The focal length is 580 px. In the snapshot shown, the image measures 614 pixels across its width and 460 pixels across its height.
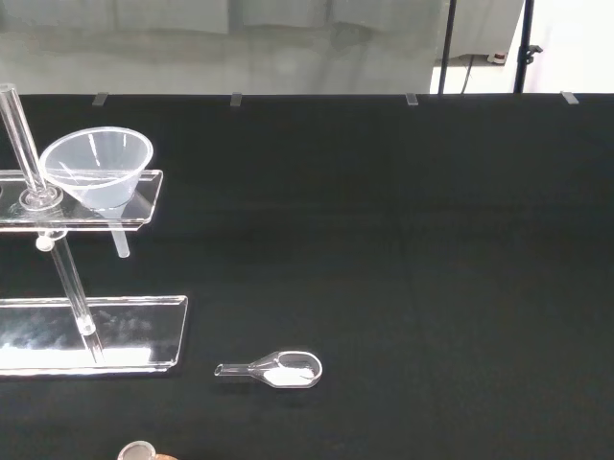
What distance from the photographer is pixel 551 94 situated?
3.509ft

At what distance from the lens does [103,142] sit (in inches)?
20.30

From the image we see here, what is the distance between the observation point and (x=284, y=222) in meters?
0.78

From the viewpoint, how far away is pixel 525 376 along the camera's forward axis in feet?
1.96

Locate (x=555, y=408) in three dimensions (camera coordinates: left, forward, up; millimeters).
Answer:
(-237, 571, -172)

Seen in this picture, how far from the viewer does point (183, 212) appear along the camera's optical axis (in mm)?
792

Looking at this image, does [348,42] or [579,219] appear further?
[348,42]

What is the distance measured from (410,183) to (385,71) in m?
0.53

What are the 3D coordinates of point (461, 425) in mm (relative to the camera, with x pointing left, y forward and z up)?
(-143, 554, -184)

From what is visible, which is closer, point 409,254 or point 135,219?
point 135,219

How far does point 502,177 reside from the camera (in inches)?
34.09

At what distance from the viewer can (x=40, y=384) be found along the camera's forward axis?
58.2 centimetres

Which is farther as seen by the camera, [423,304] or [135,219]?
[423,304]

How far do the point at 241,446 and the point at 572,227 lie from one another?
518 mm

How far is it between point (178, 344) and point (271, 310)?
10.7 cm

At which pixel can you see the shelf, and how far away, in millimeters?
[139, 206], 502 millimeters

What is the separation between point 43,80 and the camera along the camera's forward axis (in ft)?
4.22

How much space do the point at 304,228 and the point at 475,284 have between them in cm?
22.6
